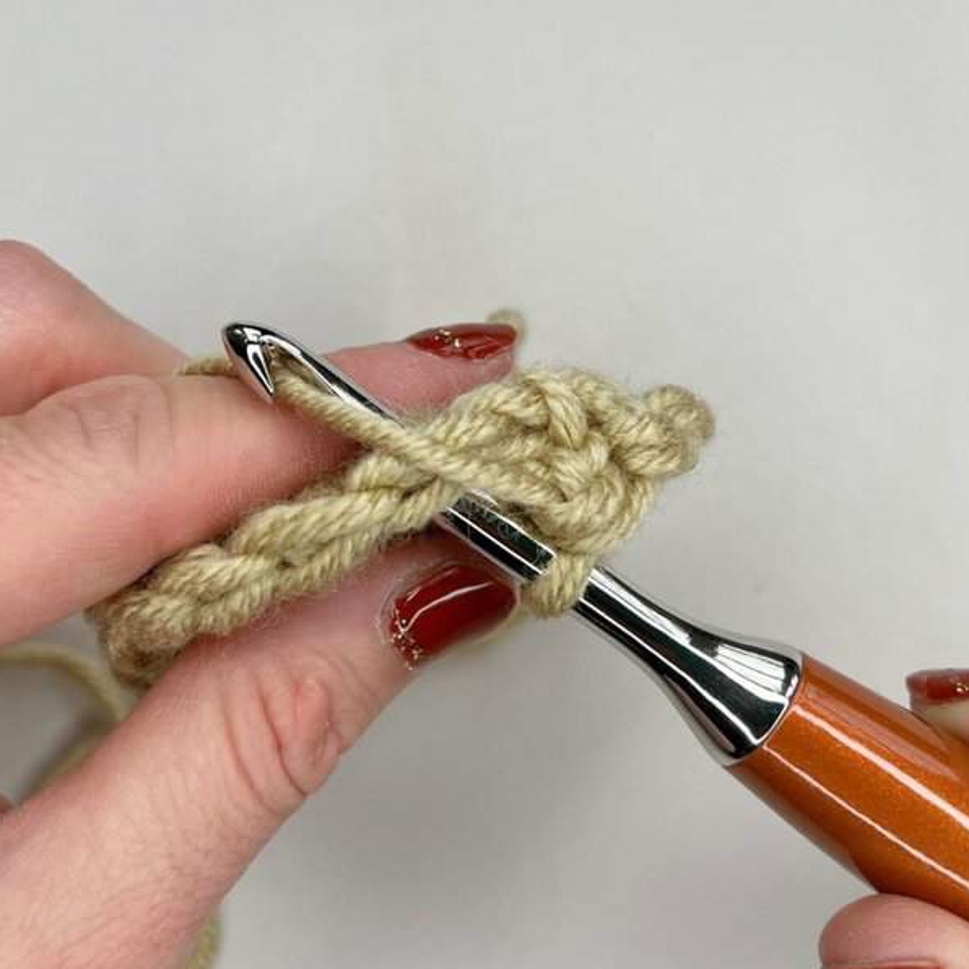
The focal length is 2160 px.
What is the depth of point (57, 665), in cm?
28.3
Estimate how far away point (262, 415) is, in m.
0.224
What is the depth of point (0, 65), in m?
0.300
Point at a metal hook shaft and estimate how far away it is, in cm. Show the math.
Location: (607, 602)
Opposite edges: (225, 329), (774, 722)
Size in pixels = √((774 − 225)² + (722 − 329)²) = 675 px
Physical size ≈ 7.0 cm
Distance from the camera = focal length × physical size / size in pixels = 2160 × 7.0 / 675 = 22.4 cm
